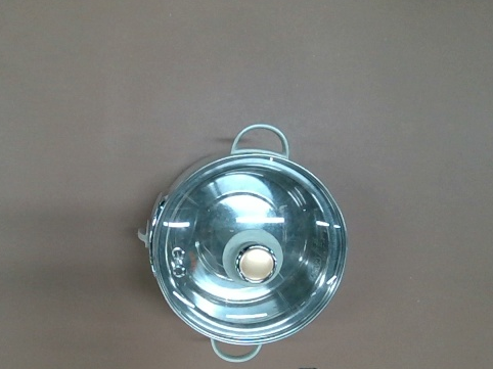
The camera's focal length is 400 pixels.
Measured from the camera, the pot seen at <244, 235> is 45.5 cm away.
The pot seen at <244, 235> has a width of 23.9 cm.
